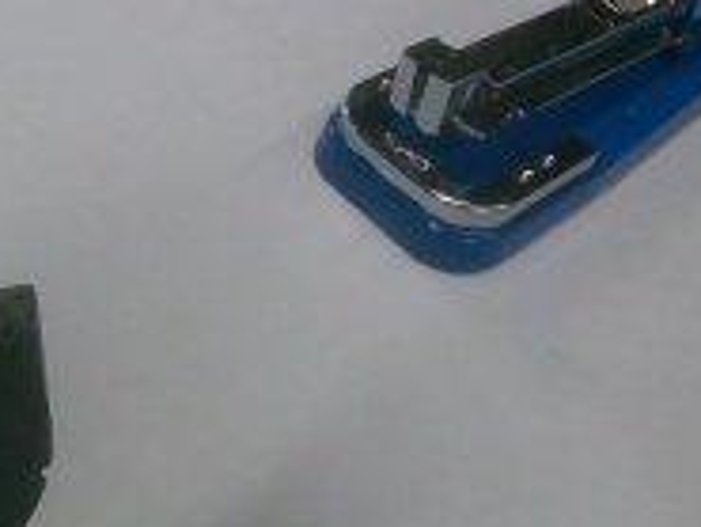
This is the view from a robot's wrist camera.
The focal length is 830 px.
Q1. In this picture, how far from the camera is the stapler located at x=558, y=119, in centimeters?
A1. Approximately 21.3 centimeters

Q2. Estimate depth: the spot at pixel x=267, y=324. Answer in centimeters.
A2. Approximately 17.8 centimeters

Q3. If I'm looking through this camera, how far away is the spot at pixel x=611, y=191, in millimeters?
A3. Approximately 221 millimeters

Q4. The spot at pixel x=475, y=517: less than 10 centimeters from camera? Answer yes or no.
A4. No

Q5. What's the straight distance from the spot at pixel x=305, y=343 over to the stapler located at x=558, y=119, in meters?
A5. Approximately 0.090 meters

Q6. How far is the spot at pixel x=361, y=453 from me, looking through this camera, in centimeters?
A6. Approximately 16.1 centimeters

